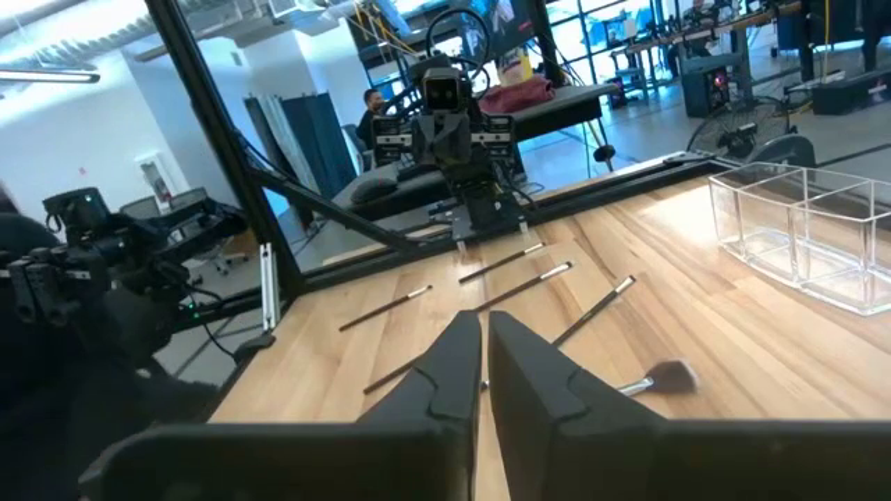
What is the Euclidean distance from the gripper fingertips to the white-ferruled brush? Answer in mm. 290 mm
